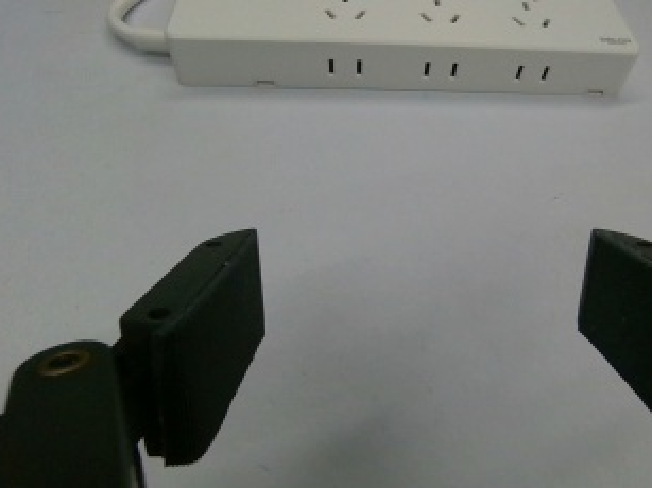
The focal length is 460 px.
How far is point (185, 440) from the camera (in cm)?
7.2
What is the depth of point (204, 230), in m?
0.168
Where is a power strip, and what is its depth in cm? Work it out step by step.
Position in the image: (525, 47)
Endpoints: (168, 47), (636, 47)
Size in pixels = 636 - 168 = 468 px
Physical size ~ 20.9 cm
Depth = focal length * physical size / size in pixels = 460 * 20.9 / 468 = 20.5 cm
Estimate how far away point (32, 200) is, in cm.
17.0
